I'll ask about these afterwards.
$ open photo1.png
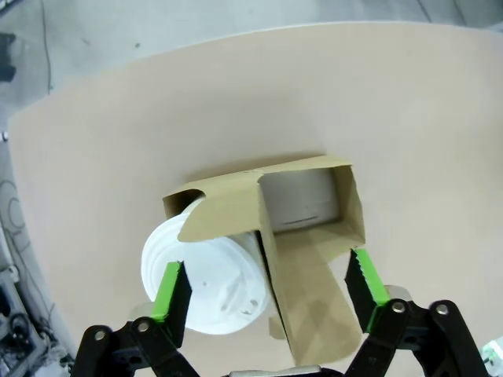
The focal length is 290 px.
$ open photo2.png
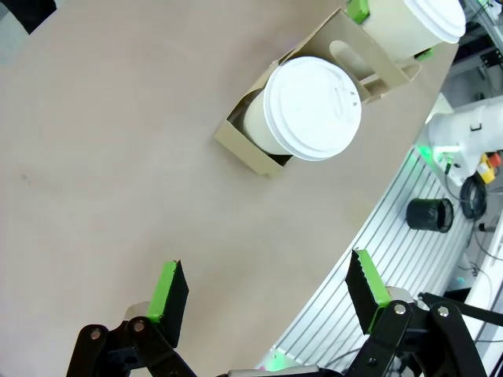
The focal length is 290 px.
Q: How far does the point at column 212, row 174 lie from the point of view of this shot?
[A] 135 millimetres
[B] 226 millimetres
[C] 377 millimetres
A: C
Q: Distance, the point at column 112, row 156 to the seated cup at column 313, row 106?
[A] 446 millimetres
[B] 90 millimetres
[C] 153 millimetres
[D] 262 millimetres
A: D
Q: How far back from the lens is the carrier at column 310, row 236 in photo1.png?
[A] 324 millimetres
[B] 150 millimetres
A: A
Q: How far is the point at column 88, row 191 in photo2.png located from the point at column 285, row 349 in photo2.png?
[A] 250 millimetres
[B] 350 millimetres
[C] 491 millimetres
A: C
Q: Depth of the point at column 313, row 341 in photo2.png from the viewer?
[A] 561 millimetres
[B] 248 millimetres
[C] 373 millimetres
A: A
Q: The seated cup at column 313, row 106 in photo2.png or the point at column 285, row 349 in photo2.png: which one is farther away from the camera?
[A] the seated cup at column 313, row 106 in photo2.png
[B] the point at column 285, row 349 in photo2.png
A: B
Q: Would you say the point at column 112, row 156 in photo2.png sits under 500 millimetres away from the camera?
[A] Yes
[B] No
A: A
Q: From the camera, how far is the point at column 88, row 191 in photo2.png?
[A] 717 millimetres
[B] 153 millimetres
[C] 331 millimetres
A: C
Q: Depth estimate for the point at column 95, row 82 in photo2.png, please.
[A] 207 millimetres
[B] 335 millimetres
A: B
